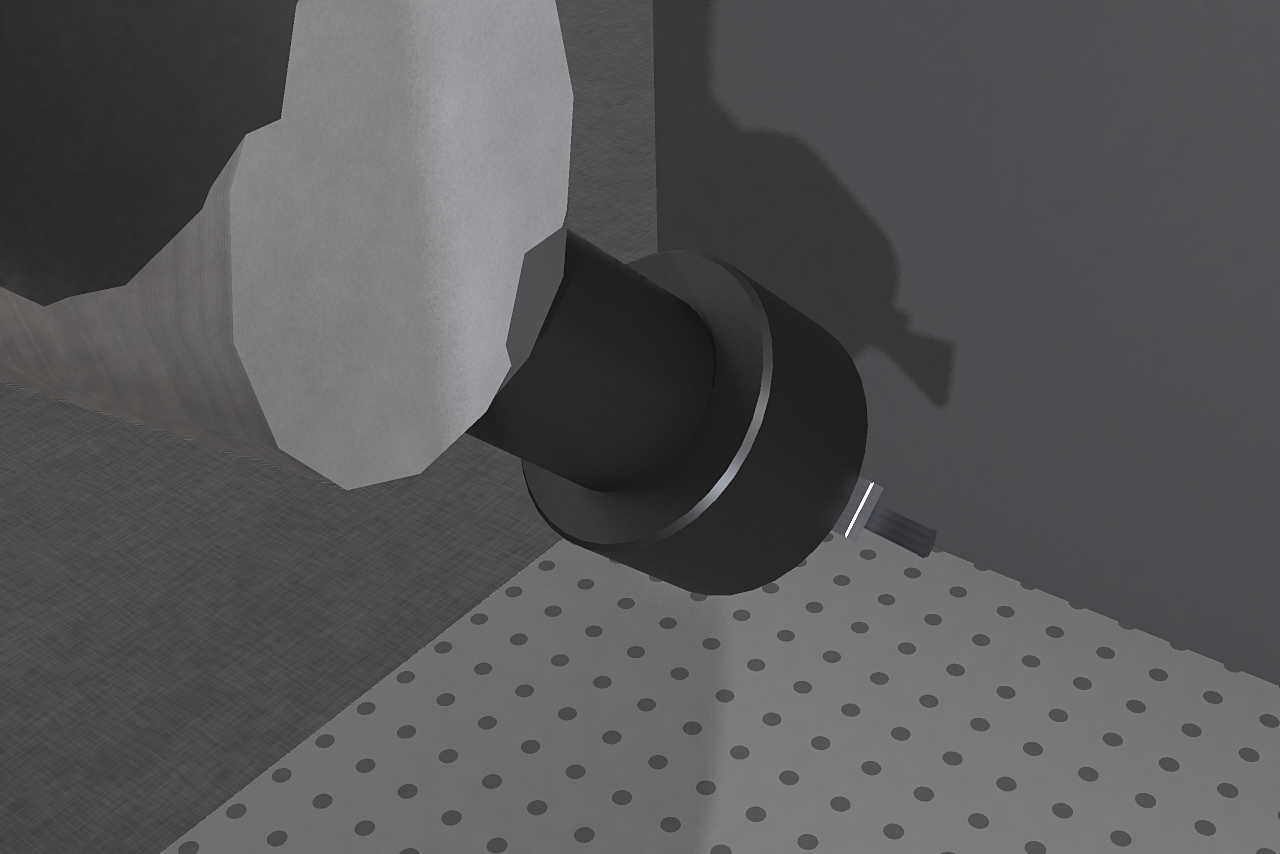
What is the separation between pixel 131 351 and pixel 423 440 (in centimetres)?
6.2

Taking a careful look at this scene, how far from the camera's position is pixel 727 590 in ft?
1.422

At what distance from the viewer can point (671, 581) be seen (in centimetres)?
43.4

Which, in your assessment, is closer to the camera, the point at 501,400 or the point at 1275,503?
the point at 501,400

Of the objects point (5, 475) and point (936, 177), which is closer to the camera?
point (936, 177)

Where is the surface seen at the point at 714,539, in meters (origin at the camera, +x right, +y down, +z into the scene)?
(0.019, 0.029, 0.404)

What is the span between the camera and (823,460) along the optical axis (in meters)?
0.411

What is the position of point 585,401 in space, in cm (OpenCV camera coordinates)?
(-1.3, -0.6, 37.1)

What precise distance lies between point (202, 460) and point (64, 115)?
6.175ft

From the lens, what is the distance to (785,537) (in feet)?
1.362

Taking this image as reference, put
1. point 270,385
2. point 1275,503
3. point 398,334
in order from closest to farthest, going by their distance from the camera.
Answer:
point 270,385, point 398,334, point 1275,503

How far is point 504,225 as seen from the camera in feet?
1.042

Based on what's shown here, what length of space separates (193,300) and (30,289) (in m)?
0.030

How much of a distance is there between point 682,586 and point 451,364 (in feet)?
0.481

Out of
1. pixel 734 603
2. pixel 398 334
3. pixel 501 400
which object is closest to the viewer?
pixel 398 334

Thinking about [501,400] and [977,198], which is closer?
[501,400]

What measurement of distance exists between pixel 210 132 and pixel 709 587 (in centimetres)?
23.3

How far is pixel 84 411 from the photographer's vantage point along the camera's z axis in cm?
212.2

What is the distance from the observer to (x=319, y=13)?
0.250 meters

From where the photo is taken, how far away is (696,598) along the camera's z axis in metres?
0.658

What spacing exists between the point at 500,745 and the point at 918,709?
0.518 ft

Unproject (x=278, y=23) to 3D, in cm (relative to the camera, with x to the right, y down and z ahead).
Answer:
(-5.4, -6.1, 23.9)

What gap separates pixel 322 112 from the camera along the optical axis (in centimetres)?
25.7
